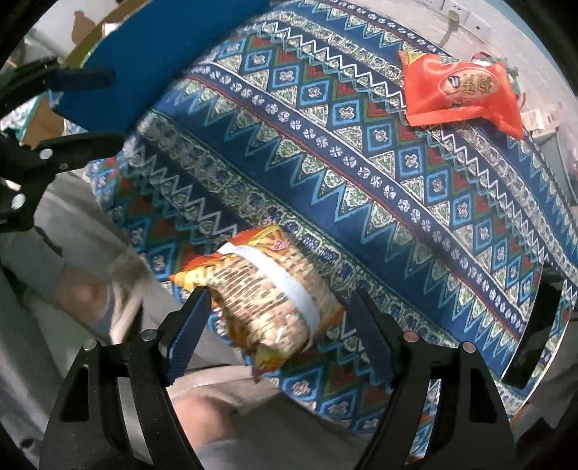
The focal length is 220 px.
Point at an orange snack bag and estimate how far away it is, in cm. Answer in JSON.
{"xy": [275, 304], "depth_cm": 10.5}
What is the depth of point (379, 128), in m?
0.171
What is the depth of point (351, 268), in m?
0.162
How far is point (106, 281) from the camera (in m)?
0.291
